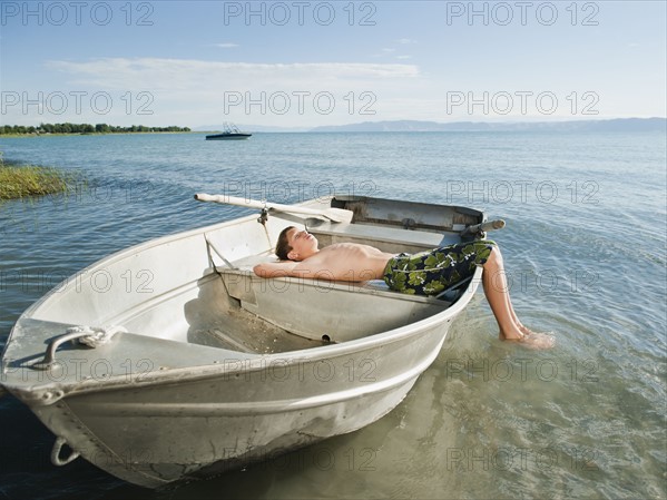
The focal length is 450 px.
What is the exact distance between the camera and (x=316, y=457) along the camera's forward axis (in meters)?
3.42

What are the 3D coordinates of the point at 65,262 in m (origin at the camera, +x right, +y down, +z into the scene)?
(-4.69, 0.21, 7.88)

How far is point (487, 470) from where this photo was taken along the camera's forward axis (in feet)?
11.4

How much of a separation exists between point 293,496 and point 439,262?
2.29 metres

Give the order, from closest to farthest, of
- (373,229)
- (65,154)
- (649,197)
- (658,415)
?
(658,415)
(373,229)
(649,197)
(65,154)

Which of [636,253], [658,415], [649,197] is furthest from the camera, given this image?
[649,197]

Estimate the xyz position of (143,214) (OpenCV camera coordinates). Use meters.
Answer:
(-5.46, -1.02, 12.93)

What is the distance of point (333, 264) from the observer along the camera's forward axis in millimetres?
4180

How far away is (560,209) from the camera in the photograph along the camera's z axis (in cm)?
1443

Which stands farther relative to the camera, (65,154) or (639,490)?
(65,154)

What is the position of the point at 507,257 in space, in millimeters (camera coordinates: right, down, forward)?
(3613, 162, 9379)

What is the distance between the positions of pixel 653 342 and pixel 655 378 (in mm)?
997

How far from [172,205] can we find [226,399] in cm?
1350

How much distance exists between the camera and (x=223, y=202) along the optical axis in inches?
182

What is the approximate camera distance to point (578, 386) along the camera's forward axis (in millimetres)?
4675

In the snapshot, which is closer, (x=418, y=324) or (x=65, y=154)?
(x=418, y=324)

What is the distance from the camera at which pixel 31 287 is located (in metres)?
6.41

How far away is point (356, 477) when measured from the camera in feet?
10.8

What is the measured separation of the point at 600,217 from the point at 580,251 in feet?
14.0

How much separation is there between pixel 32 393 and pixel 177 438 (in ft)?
2.60

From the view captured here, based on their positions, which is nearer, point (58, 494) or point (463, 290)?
point (58, 494)

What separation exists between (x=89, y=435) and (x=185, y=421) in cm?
47

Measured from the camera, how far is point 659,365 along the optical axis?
16.5ft
